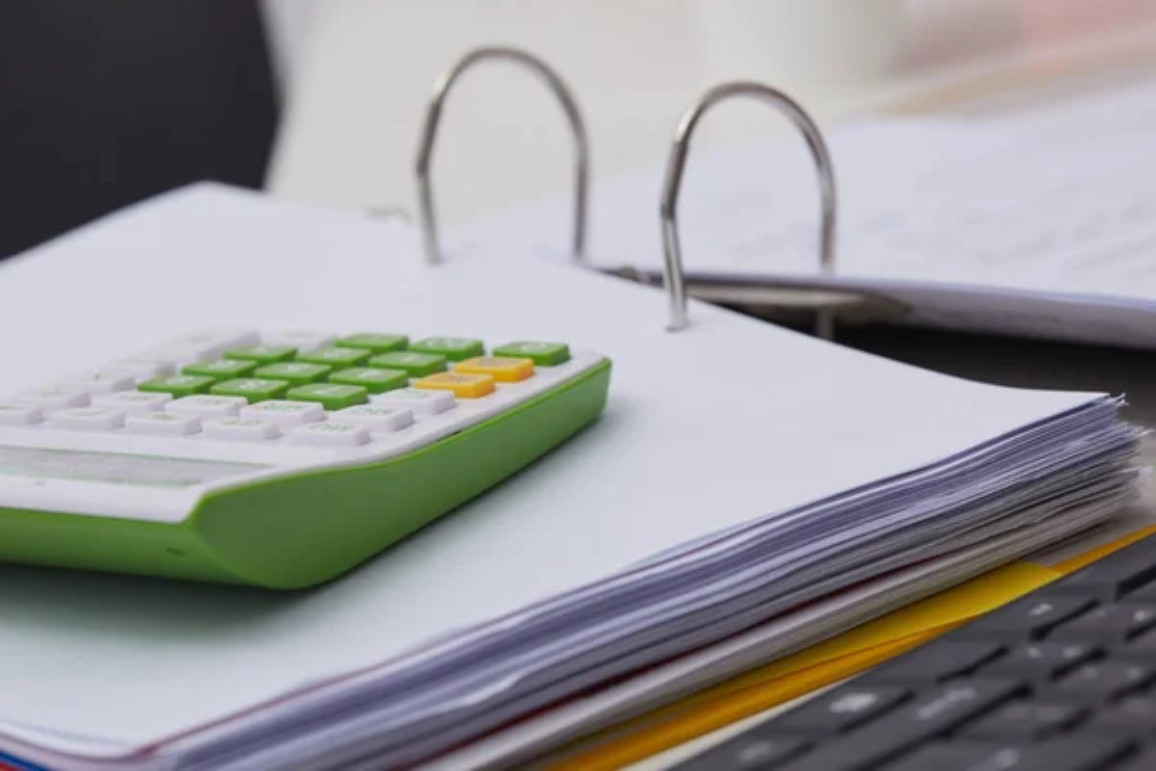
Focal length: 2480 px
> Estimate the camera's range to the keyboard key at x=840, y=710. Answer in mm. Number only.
365
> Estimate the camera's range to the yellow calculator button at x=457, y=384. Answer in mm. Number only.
444
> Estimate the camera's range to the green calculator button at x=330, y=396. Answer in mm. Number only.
442
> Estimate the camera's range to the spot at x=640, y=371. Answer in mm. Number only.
491
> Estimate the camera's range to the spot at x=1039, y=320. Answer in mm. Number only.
510
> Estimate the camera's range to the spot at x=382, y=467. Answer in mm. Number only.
407
